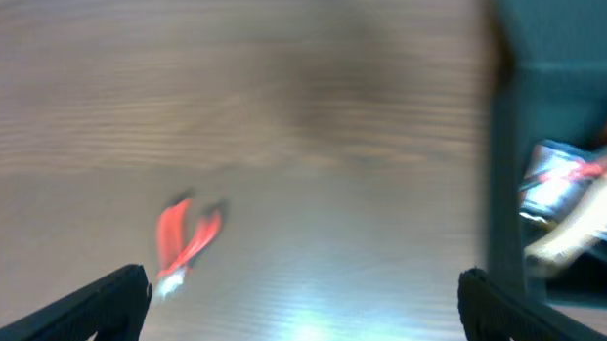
the spot at pixel (197, 39) or the spot at pixel (398, 193) nearer to camera
spot at pixel (398, 193)
How far apart, point to point, are the spot at pixel (580, 226) and the spot at pixel (380, 75)? I need it in mm.
234
What's the camera's distance to the spot at pixel (380, 75)? I need it in mm.
344
What distance separates the spot at pixel (351, 277) from the camera? I need it in mm.
321
Tell me the distance between the camera and the spot at pixel (169, 332). I need it in mm.
336
What's the camera's distance to the spot at pixel (432, 258)? I need it in mm.
314
What distance is the spot at pixel (580, 226) from the camera at? I need it in mm.
283
